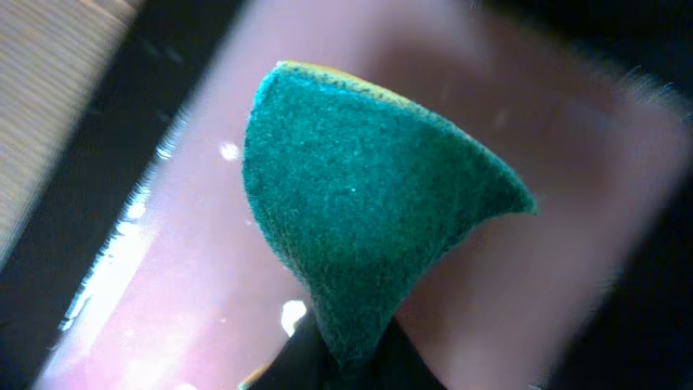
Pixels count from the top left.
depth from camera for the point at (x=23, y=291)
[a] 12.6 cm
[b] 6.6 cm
[a]
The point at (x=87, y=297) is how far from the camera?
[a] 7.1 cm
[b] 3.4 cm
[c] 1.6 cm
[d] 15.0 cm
[d]
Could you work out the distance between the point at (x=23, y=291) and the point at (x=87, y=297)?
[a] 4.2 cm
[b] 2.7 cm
[b]
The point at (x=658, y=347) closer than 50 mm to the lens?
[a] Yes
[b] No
[b]
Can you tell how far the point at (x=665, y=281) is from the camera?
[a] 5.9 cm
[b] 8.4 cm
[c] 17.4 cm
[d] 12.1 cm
[d]
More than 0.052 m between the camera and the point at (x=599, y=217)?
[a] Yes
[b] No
[a]
